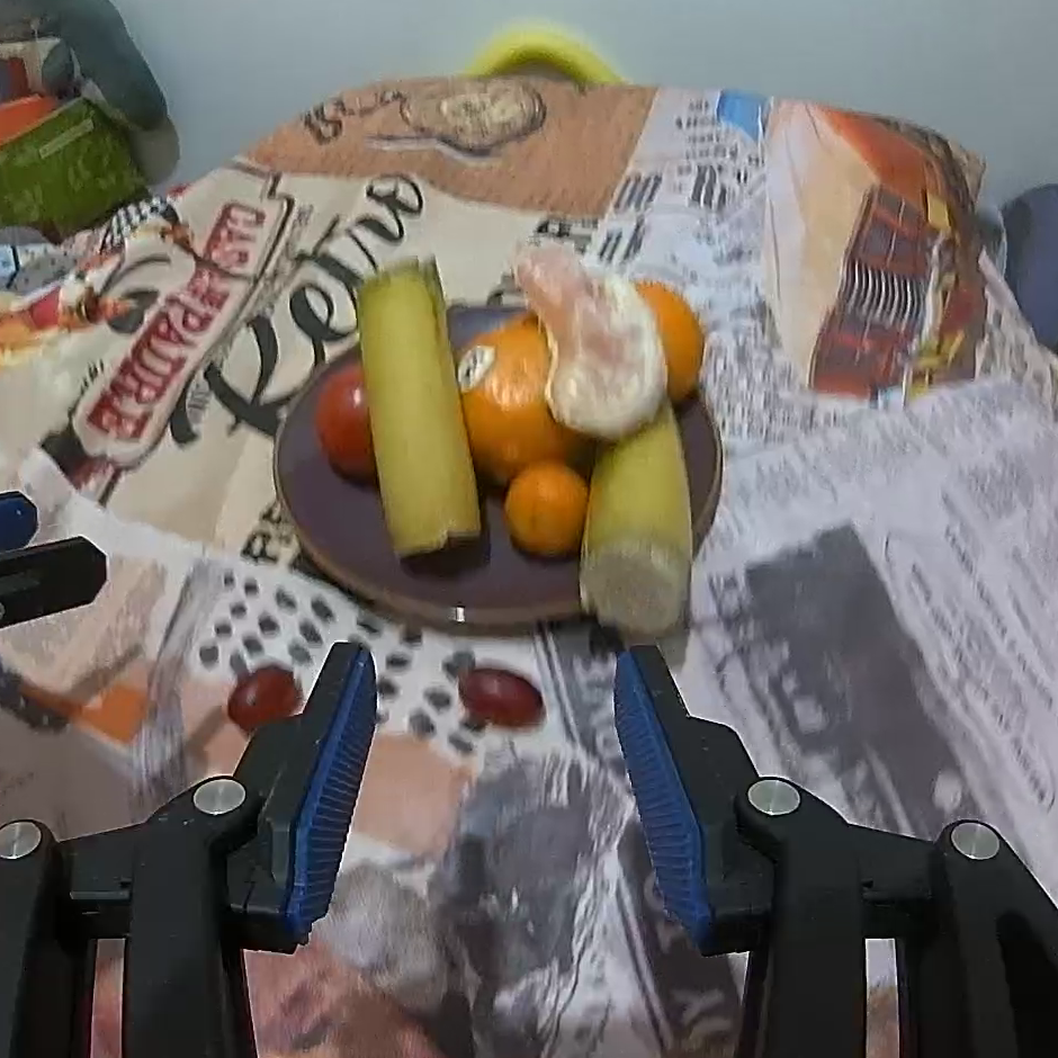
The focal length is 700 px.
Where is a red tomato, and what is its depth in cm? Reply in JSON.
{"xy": [343, 424], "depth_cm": 27.9}
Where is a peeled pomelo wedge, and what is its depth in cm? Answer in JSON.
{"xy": [607, 378], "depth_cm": 25.2}
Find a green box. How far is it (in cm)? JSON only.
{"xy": [69, 170], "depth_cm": 122.3}
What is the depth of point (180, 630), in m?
0.259
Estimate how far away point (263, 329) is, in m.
0.391
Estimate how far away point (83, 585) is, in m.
0.163
